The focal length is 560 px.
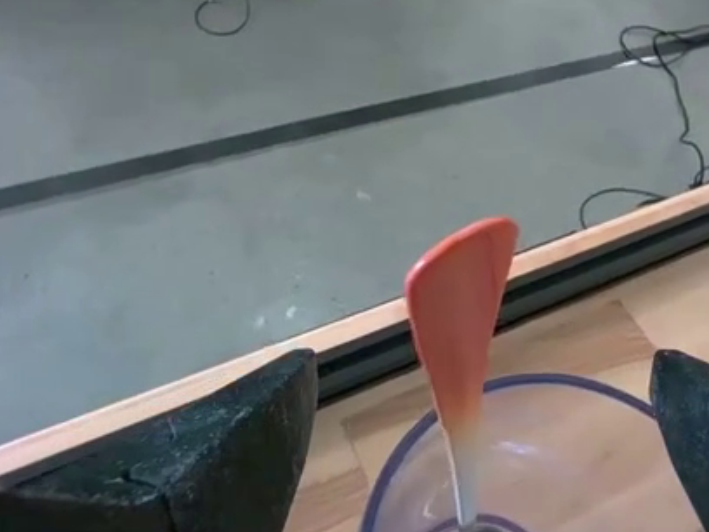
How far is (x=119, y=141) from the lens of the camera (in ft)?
5.391

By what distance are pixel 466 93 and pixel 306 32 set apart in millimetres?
591

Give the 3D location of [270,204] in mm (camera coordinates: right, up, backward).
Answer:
(-211, 159, -1508)

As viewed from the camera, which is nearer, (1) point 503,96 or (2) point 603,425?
(2) point 603,425

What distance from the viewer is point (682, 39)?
6.305ft

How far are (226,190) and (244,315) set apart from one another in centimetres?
39.0

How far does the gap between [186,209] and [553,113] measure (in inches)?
43.58

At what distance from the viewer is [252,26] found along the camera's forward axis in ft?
6.421

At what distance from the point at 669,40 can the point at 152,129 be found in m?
1.779

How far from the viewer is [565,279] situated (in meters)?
0.309

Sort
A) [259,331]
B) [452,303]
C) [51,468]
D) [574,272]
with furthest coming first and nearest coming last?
[259,331]
[574,272]
[51,468]
[452,303]

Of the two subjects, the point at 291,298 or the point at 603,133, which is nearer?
the point at 291,298

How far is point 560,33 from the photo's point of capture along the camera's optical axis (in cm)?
194.1

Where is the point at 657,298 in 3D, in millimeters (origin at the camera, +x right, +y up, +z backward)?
(180, -19, -312)

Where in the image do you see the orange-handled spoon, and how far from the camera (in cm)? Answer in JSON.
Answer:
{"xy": [457, 332], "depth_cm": 10.1}

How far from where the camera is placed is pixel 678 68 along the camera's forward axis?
5.987ft

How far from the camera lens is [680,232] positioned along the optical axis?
0.323m

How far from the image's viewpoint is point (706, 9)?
203.7 cm
